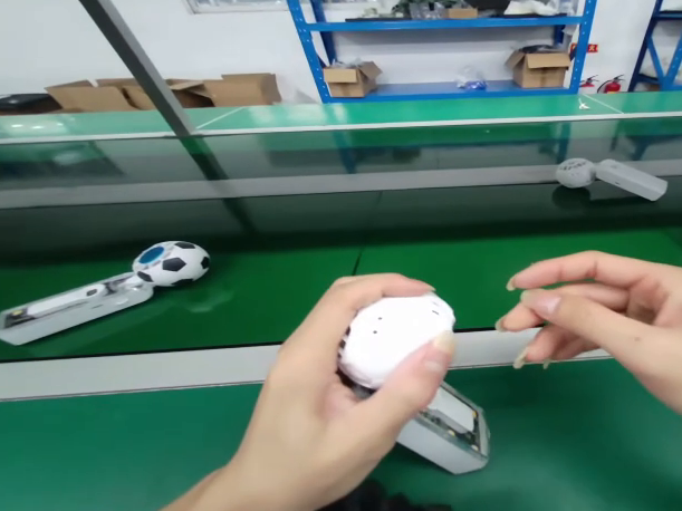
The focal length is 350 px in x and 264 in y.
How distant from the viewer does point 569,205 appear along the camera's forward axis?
0.50 meters

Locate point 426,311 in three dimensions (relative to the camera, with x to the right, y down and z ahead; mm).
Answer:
(40, 37, 173)

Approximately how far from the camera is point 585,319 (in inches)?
5.24

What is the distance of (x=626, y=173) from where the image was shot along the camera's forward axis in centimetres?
40.8

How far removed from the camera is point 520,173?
529 mm

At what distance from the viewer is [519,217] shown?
0.54 meters

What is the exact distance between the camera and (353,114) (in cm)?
265.0

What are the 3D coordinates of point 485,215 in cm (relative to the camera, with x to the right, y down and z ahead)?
(24.0, -8.8, 55.9)

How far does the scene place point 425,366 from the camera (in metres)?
0.15

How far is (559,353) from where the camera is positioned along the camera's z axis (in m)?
0.17

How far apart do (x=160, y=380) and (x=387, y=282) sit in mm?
454

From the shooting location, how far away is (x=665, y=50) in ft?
5.69

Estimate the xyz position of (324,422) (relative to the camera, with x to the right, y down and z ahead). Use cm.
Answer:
(-0.4, 9.1, 16.7)
